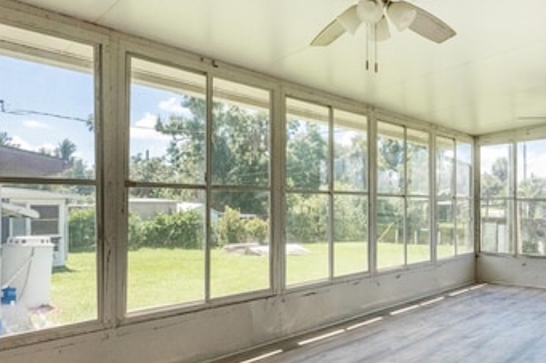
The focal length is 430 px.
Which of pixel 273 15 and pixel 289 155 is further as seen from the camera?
pixel 289 155

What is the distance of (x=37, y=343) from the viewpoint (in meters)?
3.40

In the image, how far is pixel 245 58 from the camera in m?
4.56

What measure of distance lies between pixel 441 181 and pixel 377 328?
11.7 feet

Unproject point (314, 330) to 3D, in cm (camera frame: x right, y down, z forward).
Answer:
(52, 181, 504)

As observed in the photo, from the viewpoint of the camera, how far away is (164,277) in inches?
162

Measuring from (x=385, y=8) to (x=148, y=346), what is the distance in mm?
3269

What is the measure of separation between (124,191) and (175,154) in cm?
60

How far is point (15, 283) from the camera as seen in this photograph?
3464 millimetres

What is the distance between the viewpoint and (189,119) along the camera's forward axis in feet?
14.5

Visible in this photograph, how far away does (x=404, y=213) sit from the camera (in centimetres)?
664

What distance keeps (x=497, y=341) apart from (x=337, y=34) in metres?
3.57

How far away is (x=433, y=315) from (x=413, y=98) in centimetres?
301

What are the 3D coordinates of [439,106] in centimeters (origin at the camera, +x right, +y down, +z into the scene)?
(249, -111, 618)

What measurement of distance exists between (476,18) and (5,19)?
3.45m

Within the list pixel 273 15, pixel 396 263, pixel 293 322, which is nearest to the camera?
pixel 273 15

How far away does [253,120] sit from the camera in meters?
4.91

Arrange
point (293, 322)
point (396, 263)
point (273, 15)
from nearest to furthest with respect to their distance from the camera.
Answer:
1. point (273, 15)
2. point (293, 322)
3. point (396, 263)

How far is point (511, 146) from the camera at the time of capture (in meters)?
7.73

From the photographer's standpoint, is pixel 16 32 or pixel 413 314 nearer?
pixel 16 32

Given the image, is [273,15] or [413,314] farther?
[413,314]

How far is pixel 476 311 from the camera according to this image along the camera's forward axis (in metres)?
5.56

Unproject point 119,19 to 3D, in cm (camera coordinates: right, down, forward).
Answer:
(-114, -123, 383)
